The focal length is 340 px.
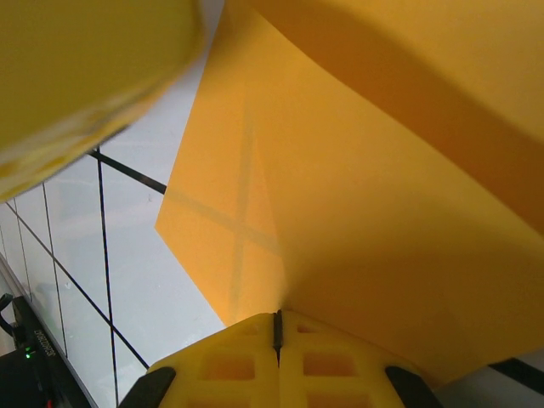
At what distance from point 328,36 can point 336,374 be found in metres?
0.07

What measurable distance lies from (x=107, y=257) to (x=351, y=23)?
16.9cm

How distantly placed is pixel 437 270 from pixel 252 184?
0.166 ft

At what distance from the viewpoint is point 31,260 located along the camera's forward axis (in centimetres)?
31.5

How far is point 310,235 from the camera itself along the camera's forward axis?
0.08 m

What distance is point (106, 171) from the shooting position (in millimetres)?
158

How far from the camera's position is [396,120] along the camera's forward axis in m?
0.06

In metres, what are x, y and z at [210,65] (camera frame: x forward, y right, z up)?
(0.095, -0.017, 0.040)

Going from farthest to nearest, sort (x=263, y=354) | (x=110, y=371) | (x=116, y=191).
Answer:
(x=110, y=371), (x=116, y=191), (x=263, y=354)

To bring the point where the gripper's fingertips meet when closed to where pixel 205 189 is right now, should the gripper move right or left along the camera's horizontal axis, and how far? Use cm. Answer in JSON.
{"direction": "left", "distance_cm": 2.3}

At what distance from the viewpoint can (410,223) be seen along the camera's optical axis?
2.57 inches

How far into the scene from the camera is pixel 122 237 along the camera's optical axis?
0.16 m

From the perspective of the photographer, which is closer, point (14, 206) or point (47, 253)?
point (47, 253)

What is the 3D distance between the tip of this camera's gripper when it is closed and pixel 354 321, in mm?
24

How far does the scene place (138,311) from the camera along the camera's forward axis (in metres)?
0.16

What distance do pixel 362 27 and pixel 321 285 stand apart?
57 mm

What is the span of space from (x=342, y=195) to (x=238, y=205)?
0.114 ft

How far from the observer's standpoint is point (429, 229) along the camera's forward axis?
6.3cm

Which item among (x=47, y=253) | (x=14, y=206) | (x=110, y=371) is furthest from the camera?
(x=14, y=206)

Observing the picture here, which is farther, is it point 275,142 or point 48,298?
point 48,298

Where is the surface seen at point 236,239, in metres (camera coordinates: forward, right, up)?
(0.102, -0.011, -0.010)

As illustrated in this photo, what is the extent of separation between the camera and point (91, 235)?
0.619 feet

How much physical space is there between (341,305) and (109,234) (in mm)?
135

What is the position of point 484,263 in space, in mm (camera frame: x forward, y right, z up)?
(58, 37, -10)

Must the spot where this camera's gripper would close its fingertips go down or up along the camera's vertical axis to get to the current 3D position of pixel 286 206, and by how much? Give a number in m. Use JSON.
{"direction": "up", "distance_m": 0.035}

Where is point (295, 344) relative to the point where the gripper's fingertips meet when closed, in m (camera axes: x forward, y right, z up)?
(-0.022, 0.003, 0.005)

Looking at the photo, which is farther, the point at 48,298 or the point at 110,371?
the point at 48,298
